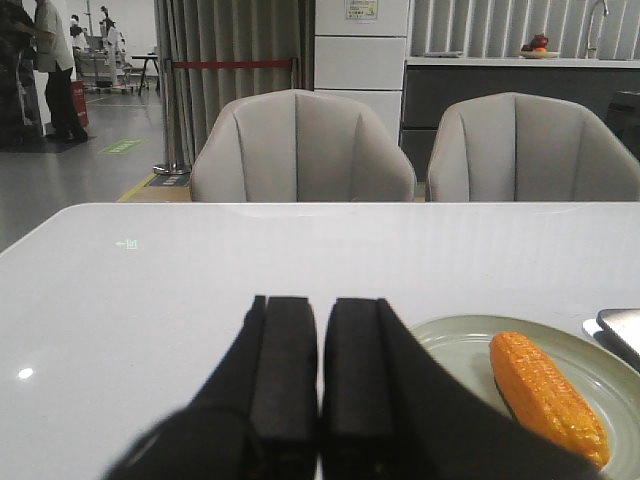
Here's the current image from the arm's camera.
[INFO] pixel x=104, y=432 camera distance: 35.7 centimetres
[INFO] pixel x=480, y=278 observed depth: 59.9 centimetres
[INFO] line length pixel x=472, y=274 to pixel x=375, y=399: 55.9 centimetres
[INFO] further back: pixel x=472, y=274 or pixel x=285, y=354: Pixel x=472, y=274
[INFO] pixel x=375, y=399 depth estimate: 8.3 centimetres
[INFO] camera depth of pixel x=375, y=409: 8.1 centimetres
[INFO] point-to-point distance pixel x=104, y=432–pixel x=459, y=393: 35.6 centimetres
